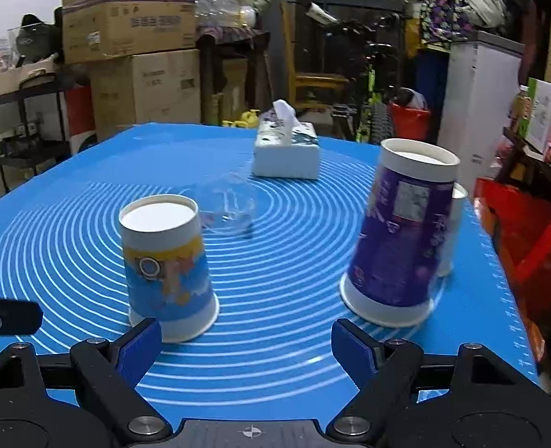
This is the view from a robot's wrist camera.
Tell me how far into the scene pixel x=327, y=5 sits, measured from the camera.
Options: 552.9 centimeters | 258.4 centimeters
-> 258.4 centimeters
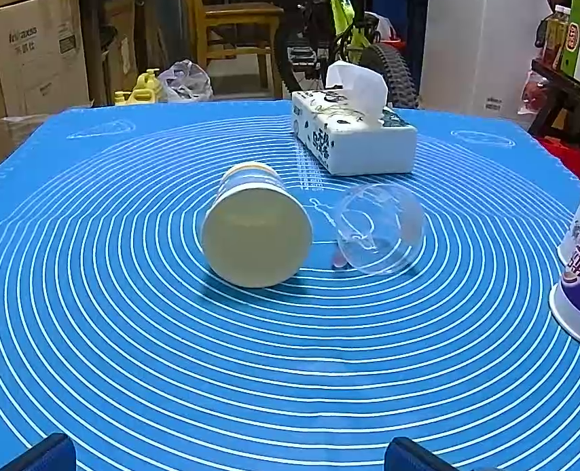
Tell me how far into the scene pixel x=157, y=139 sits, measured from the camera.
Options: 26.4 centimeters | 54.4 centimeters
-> 54.4 centimeters
